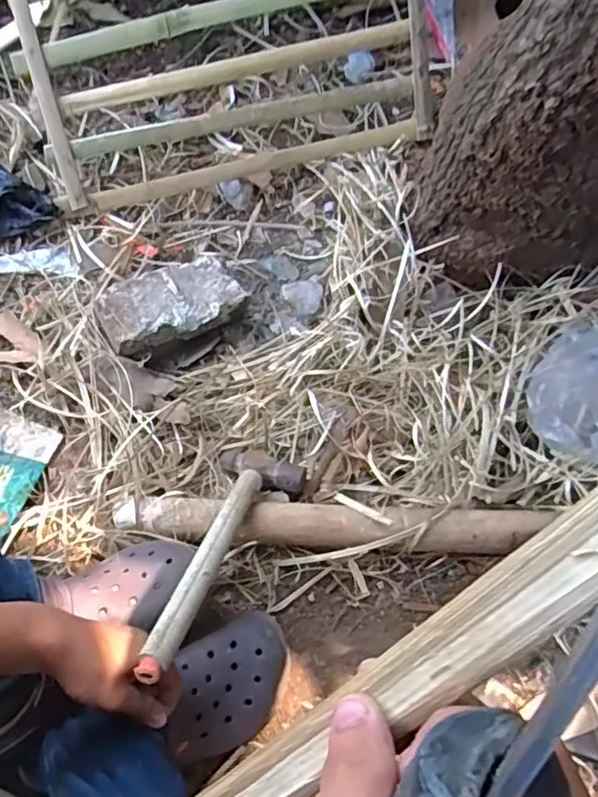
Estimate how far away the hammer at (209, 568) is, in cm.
55.6
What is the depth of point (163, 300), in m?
0.682
